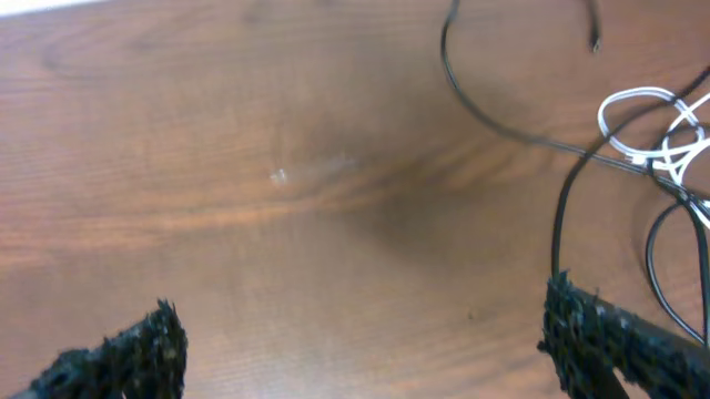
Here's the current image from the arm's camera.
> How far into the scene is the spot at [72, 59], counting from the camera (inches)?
Around 16.5 inches
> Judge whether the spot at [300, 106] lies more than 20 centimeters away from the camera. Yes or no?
Yes
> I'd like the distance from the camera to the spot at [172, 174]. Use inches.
Around 14.1 inches
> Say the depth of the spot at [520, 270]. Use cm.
Around 31.0 centimeters
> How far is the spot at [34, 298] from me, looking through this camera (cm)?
Around 31.6 centimeters
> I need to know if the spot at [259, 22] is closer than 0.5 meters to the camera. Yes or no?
Yes
